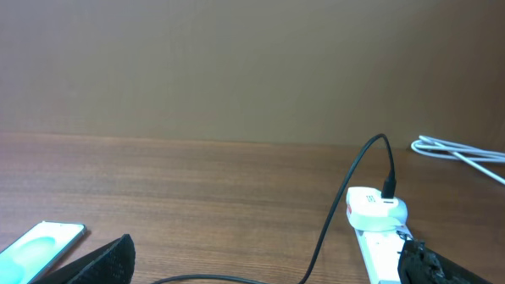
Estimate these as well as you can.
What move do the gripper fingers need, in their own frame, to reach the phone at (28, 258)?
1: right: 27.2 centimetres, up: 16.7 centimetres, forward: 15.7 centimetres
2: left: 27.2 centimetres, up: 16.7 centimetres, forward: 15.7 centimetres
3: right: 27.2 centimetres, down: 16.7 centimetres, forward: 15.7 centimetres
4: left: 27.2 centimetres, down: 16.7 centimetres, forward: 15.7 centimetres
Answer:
4
